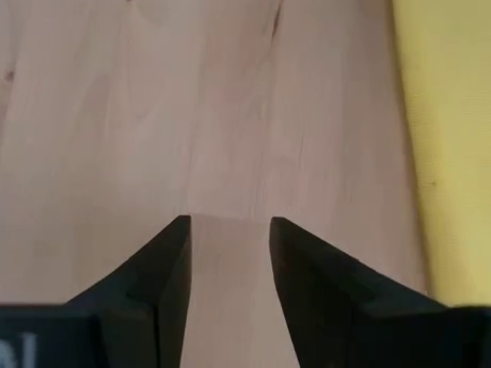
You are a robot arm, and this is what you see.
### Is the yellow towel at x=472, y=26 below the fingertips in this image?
No

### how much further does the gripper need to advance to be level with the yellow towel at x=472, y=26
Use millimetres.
Approx. 164 mm

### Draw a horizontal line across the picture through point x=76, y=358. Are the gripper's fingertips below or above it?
Above

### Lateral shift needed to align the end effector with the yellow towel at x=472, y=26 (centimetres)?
Right by 17.4 cm

